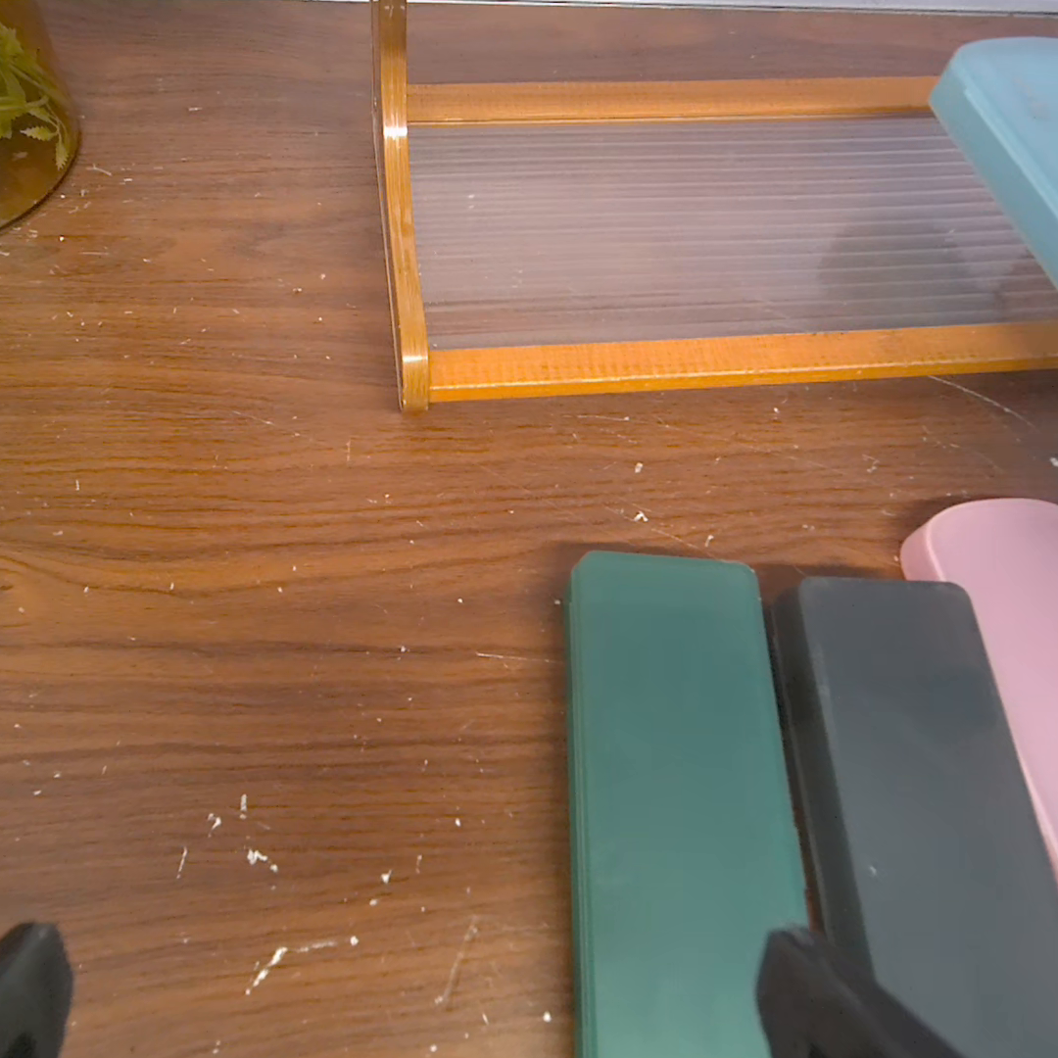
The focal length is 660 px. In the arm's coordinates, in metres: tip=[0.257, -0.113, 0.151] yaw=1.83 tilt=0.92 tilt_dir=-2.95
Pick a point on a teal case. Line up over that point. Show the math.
Teal case: pixel (683, 832)
Where the gripper would land: (396, 921)
Offset right in the image ~ 0.090 m
Offset up in the image ~ 0.024 m
Image right, in the arm's axes = (cos(yaw), sin(yaw)) = (cos(1.83), sin(1.83)) = (-0.256, 0.967)
Image up, in the arm's axes = (-sin(yaw), cos(yaw)) = (-0.967, -0.256)
Move = offset right * image right + offset up * image up = 0.090 * (-0.256, 0.967) + 0.024 * (-0.967, -0.256) = (-0.046, 0.081) m
Target = tip + move = (0.257, -0.113) + (-0.046, 0.081) = (0.211, -0.032) m
Length of the move = sqrt((-0.046)**2 + 0.081**2) = 0.093 m
Lined up before the move (within 0.02 m)? 0.093 >= 0.02, so no
